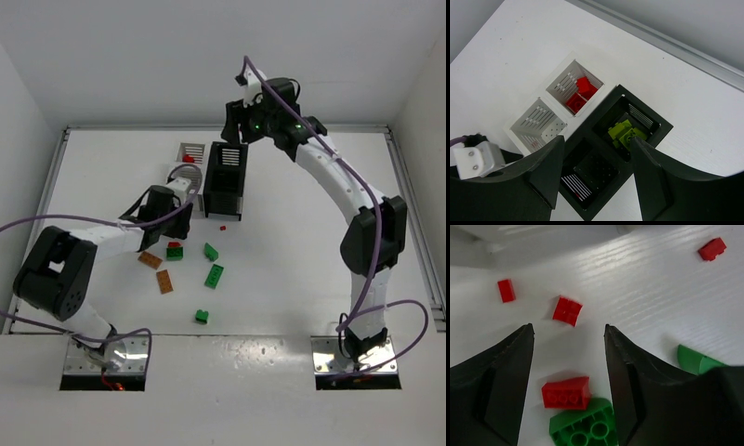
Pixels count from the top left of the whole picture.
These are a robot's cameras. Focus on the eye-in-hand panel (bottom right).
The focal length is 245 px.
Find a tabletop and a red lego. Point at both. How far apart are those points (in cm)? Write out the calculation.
Tabletop: pixel (676, 301), depth ≈ 18.6 cm
Red lego: pixel (566, 393), depth ≈ 17.4 cm
Gap across the image ≈ 10.6 cm
Depth gap = 18.6 - 17.4 = 1.2 cm
Total distance = √(gap across the image² + depth gap²) = √(10.6² + 1.2²) = 10.7 cm
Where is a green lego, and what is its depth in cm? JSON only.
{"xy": [583, 429], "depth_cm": 16.9}
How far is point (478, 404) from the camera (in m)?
0.07
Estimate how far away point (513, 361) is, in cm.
10.7
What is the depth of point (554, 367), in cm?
18.4
